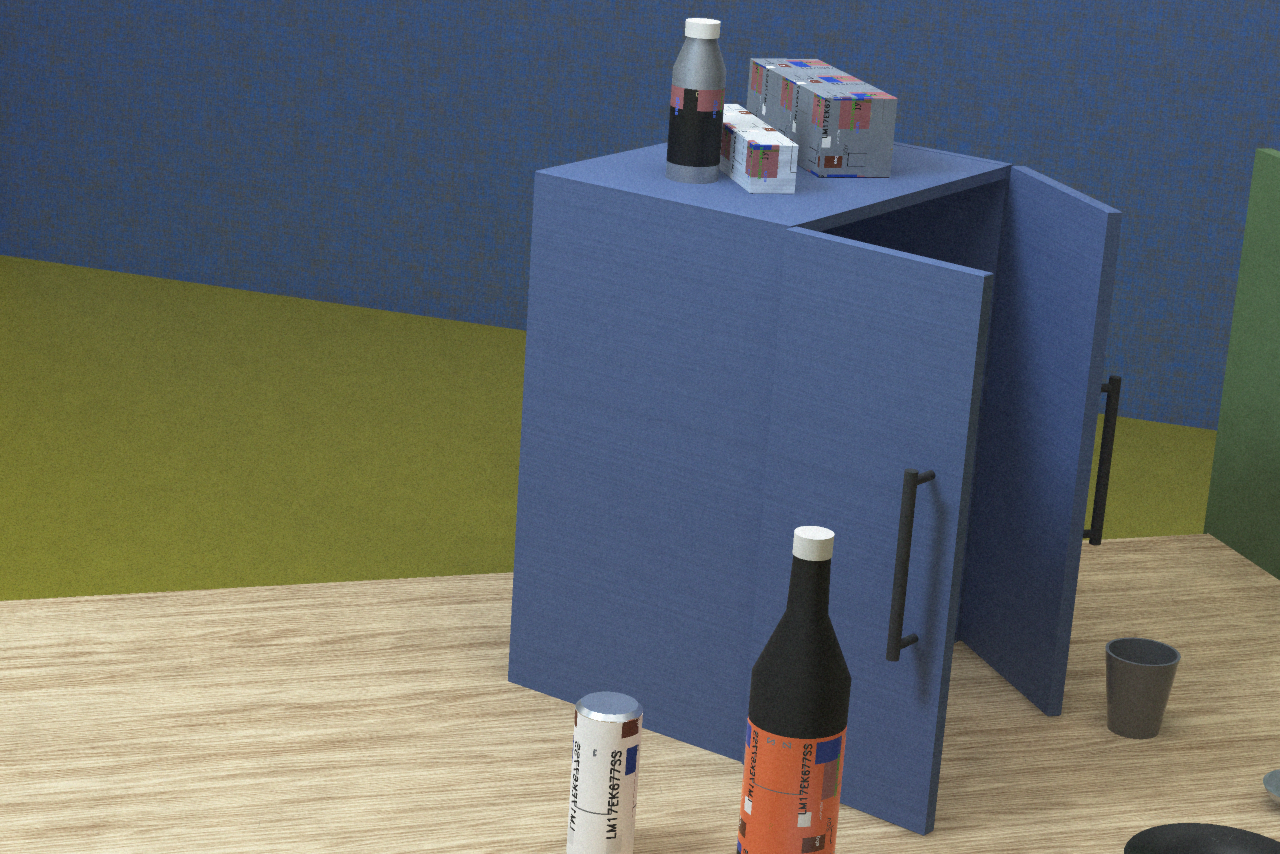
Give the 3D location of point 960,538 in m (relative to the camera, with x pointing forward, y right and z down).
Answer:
(2.072, 0.255, 0.089)

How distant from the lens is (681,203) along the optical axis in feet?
7.148

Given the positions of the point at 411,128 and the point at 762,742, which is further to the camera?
the point at 411,128

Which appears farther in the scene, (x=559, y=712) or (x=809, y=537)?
(x=559, y=712)

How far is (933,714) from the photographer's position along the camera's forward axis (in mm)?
2114

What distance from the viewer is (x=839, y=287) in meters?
2.092

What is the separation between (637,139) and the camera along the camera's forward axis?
5.649 metres

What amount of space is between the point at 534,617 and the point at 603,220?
382 millimetres

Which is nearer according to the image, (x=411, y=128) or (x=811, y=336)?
(x=811, y=336)

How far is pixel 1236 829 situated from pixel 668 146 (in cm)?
75.2

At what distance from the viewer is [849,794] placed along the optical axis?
2.186 metres

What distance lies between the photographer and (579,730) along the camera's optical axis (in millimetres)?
2025

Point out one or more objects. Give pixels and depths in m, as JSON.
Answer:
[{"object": "cup", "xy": [1138, 685], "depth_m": 2.346}]

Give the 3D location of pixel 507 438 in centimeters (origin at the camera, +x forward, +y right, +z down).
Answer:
(508.1, -25.9, 2.2)

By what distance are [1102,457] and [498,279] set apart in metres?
3.565

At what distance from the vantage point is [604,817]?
6.674 feet

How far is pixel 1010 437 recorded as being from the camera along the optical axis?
245.0 cm

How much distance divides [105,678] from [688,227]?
0.677 metres
